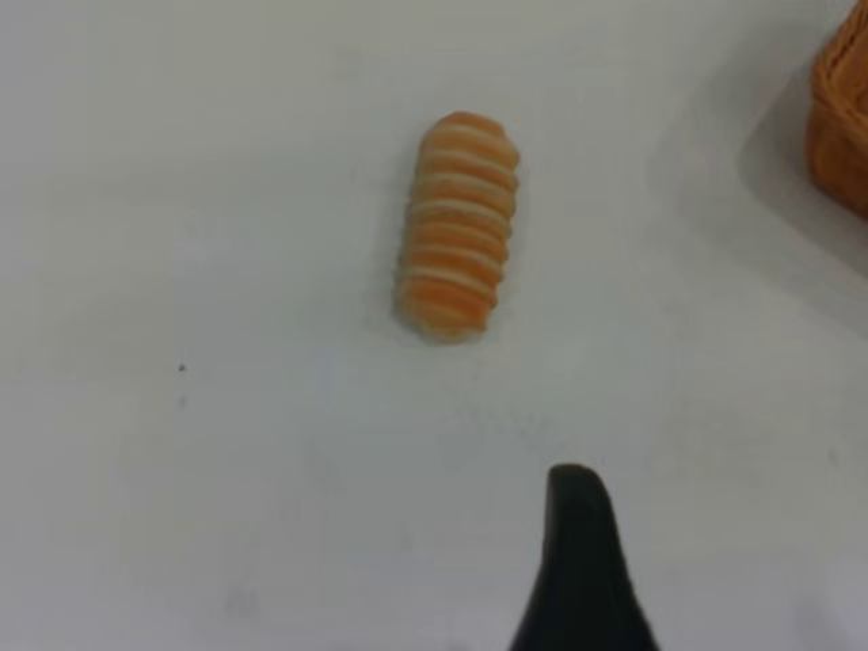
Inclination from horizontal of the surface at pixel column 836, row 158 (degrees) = 78
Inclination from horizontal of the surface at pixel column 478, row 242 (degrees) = 22
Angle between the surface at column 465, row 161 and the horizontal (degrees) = 3
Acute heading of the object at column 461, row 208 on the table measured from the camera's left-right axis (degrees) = 82
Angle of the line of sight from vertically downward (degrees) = 24
